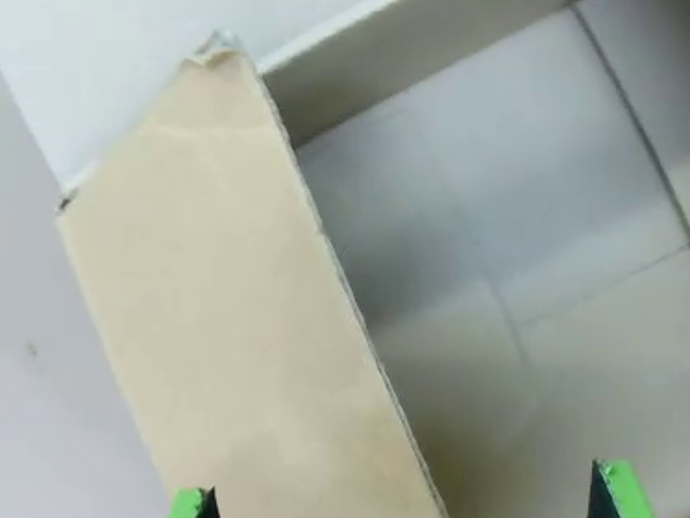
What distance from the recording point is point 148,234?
0.195 meters

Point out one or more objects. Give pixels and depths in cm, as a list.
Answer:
- box floor (552,259): 29.6 cm

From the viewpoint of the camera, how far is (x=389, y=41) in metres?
0.243

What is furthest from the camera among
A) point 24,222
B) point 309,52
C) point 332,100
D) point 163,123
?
point 24,222

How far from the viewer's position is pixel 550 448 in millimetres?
296

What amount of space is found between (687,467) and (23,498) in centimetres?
37.7

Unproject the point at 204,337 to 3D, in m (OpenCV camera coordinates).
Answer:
(-0.040, 0.022, 0.188)

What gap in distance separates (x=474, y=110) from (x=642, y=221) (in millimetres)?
93

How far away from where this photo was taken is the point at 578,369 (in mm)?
294

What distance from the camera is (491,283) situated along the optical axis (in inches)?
11.90

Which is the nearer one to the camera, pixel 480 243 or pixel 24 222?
pixel 480 243

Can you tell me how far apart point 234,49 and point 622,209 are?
0.673 ft

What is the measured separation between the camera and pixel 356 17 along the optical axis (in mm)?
214

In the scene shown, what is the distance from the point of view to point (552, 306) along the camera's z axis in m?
0.296

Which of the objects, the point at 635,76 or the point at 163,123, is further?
the point at 635,76

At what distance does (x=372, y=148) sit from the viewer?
12.35 inches

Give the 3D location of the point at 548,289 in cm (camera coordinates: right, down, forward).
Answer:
(9.3, 1.3, 29.6)
